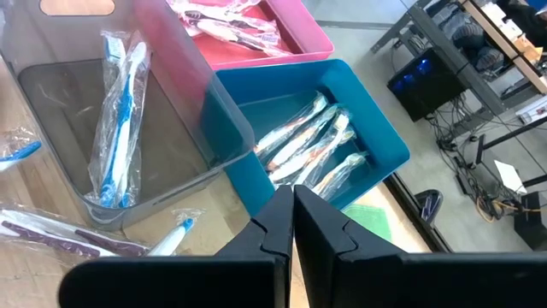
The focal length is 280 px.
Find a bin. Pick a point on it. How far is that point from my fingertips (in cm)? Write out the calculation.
Where the fingertips would meet: pixel (299, 199), depth ≈ 10.9 cm
Bin: pixel (197, 132), depth ≈ 31.0 cm
Forward = object depth - fingertip depth = 31.0 - 10.9 = 20.1 cm
Right of the fingertips ≈ -9.4 cm
Down from the fingertips ≈ -4.0 cm
Straight-line distance = √(forward² + right² + down²) = √(20.1² + (-9.4)² + (-4.0)²) = 22.5 cm
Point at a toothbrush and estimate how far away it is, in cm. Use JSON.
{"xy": [114, 182], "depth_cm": 21.2}
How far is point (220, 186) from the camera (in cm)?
29.6
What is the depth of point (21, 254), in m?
0.192
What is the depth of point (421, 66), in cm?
238.8
